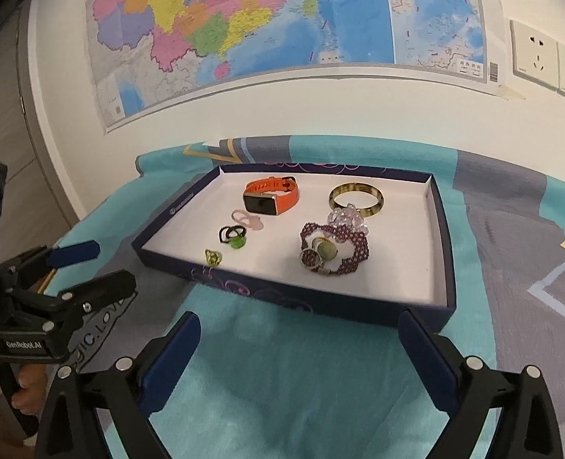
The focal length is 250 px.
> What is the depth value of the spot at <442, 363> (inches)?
It's 2.4 inches away.
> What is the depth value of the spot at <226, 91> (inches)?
It's 14.7 inches away.
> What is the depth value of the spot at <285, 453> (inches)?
It's 3.7 inches away.
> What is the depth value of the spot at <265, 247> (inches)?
It's 9.2 inches away.
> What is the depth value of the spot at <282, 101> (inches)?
It's 13.8 inches away.
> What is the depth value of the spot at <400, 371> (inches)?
It's 4.7 inches away.
